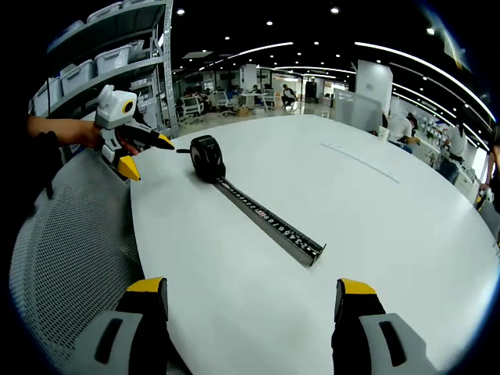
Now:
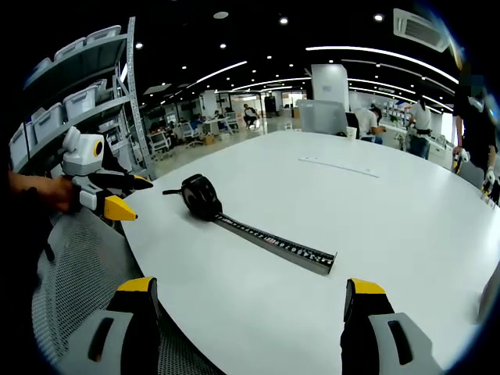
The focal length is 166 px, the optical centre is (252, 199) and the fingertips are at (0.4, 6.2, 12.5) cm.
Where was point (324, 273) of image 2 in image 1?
[307, 263]
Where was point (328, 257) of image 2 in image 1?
[315, 247]
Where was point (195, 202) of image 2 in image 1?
[199, 162]
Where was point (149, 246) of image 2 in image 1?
[147, 196]
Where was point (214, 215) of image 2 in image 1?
[215, 177]
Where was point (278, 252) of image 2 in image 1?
[265, 228]
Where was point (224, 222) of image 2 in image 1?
[223, 186]
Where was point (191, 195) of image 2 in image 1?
[197, 154]
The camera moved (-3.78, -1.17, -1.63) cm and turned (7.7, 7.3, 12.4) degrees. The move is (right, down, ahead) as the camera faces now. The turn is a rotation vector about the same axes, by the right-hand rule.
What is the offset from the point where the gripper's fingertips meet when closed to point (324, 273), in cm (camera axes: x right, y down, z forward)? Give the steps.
Same point in image 1: (307, 263)
Lens distortion: too large to triangulate
Depth: about 19.7 cm
Right of the camera: about 10.0 cm
Down from the camera: about 10.2 cm
From the fingertips = (right, down, depth) - fingertips = (10.0, 10.2, 19.7) - (0.4, 6.2, 12.5) = (9.6, 4.0, 7.2) cm
If I closed now, would that point be between the fingertips? no
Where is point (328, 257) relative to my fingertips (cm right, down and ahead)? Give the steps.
Same point in image 1: (315, 247)
Lens distortion: too large to triangulate
Depth: about 20.1 cm
Right of the camera: about 10.6 cm
Down from the camera: about 8.1 cm
From the fingertips = (right, down, depth) - fingertips = (10.6, 8.1, 20.1) - (0.4, 6.2, 12.5) = (10.2, 1.9, 7.6) cm
If I closed now, would that point be between the fingertips? no
